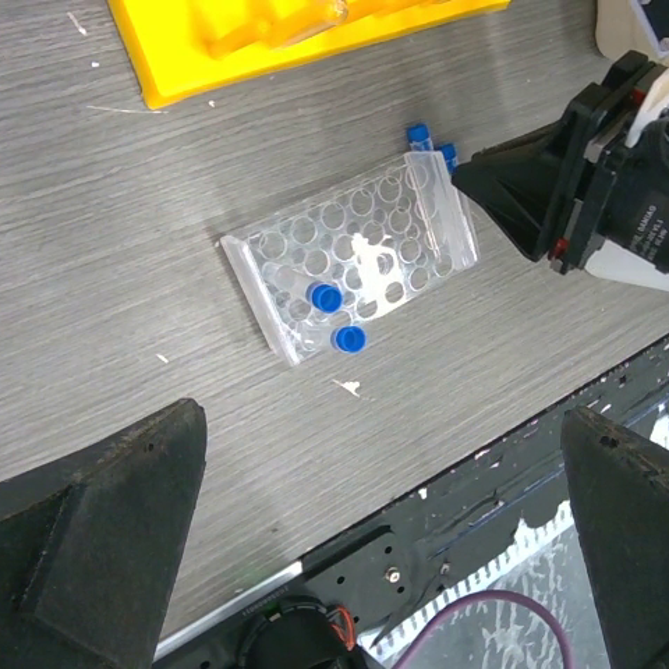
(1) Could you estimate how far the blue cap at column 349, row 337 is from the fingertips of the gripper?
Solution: ~14.6 cm
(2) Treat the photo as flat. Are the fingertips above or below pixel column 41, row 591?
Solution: above
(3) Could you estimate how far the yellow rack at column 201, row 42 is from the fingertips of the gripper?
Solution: ~23.2 cm
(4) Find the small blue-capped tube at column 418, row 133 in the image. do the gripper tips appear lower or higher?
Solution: lower
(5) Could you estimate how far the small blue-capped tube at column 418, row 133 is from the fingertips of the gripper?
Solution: ~26.0 cm
